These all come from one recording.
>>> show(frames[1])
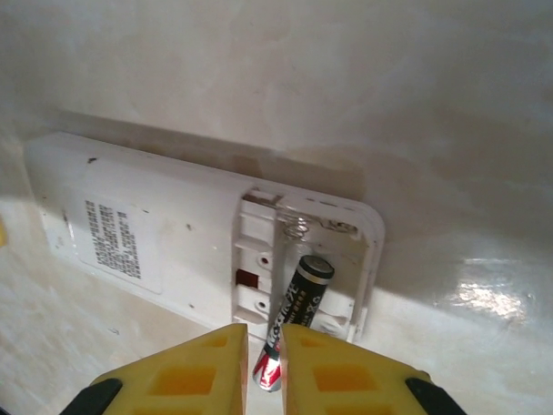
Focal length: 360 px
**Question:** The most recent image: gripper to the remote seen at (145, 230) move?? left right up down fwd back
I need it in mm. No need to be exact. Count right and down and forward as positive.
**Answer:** (-37, -17, 28)

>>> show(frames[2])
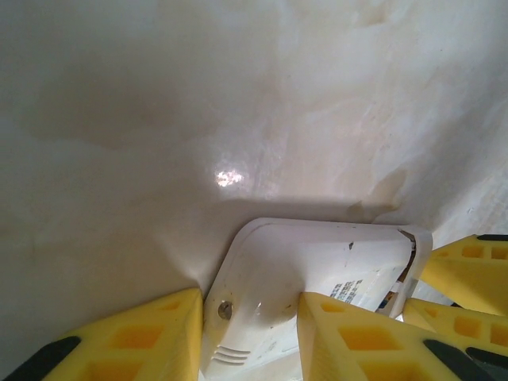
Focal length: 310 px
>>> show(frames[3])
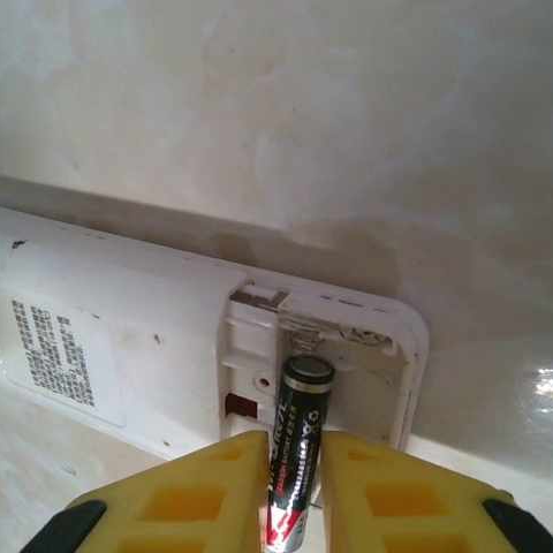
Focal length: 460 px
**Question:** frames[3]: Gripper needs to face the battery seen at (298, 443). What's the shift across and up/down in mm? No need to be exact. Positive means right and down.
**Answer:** (1, -6)

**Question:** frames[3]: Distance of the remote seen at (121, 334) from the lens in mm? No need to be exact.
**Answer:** 95

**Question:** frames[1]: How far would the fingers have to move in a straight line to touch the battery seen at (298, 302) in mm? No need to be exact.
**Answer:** 14

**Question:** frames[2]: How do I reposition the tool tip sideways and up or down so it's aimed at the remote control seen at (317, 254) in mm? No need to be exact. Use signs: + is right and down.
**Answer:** (19, -16)

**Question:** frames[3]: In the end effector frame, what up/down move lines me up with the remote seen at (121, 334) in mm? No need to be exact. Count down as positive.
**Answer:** -21

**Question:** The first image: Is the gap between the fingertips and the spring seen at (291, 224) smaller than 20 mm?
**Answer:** No.

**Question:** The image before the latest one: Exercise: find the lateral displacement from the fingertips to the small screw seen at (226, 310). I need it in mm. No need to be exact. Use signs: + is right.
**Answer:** -7

